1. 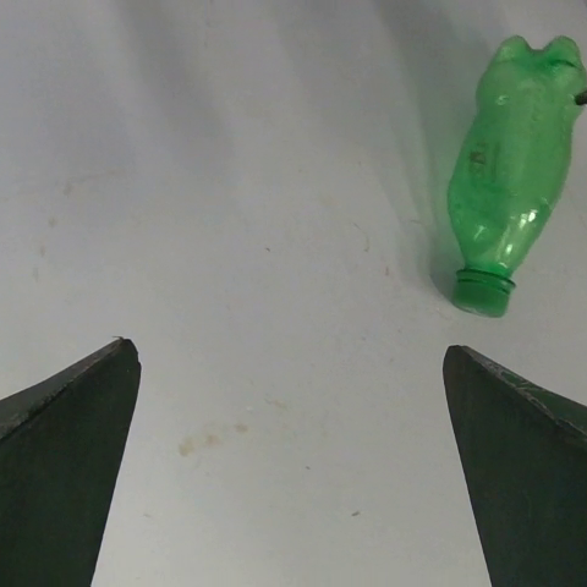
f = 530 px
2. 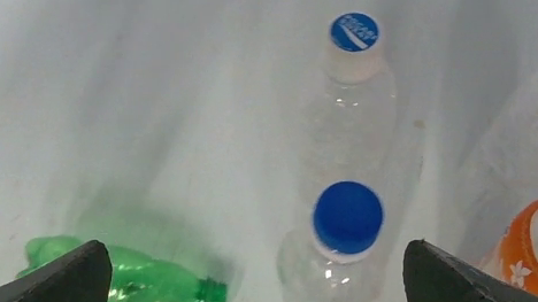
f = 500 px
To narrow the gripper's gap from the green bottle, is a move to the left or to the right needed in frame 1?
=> right
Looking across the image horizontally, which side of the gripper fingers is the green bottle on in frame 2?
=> left
